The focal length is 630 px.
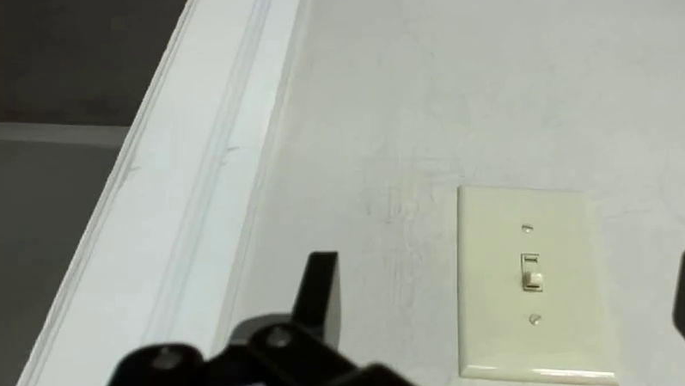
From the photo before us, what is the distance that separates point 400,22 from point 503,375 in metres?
0.29

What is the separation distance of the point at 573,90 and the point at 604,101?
2.3 cm

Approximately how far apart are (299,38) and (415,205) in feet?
0.59

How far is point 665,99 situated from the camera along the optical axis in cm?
42.7

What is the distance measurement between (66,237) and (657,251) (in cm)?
188.3

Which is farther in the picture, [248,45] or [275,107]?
[248,45]

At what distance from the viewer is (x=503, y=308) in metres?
0.33

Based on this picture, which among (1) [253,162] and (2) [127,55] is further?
(2) [127,55]

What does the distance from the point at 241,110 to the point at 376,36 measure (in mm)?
133

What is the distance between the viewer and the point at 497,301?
0.33 metres

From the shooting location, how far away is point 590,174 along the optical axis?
388 millimetres

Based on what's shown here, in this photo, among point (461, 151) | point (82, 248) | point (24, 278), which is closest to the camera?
point (82, 248)

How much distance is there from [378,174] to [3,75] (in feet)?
6.32

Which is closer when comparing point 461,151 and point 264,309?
point 264,309

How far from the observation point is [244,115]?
414 millimetres

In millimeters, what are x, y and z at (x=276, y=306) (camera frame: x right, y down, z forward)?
(-35, 61, 343)

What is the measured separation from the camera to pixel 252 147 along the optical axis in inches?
15.58

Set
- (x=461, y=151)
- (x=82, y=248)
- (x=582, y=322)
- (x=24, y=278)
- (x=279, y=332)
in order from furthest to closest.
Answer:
(x=24, y=278) > (x=461, y=151) > (x=82, y=248) > (x=582, y=322) > (x=279, y=332)

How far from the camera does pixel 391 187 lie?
1.280ft

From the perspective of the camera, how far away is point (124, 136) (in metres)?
2.15

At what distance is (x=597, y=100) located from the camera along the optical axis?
430 millimetres

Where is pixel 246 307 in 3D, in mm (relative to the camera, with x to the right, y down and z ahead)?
(-51, 61, 343)

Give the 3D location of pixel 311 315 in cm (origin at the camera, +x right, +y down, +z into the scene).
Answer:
(-0.6, 2.5, 12.6)
